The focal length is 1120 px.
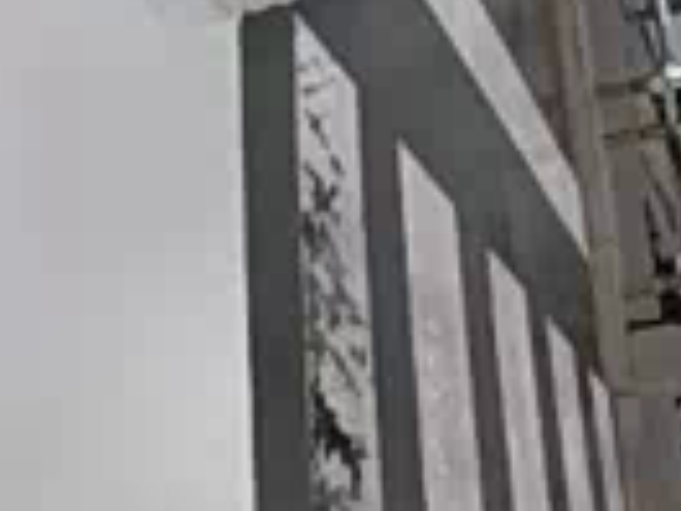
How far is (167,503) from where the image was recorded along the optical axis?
1.996 feet

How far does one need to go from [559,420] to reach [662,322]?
2.18 metres

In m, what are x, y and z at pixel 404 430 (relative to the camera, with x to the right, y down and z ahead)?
(0.186, 0.488, 3.179)

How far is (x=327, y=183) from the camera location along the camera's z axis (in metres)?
3.05

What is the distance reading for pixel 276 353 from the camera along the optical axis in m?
2.55

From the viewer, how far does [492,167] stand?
4.83 meters

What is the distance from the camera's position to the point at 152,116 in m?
0.68

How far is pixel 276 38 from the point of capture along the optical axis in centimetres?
293.1

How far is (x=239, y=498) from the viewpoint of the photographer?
2.208 feet

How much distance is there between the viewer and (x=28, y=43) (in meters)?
0.59

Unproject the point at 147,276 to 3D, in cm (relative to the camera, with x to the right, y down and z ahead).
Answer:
(-9.6, 1.1, 64.2)

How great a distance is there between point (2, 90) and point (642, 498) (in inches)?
263.51

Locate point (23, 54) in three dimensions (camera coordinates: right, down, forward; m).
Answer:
(-0.142, -0.095, 0.588)

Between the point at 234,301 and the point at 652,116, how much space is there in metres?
7.31

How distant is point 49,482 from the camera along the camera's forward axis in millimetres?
534
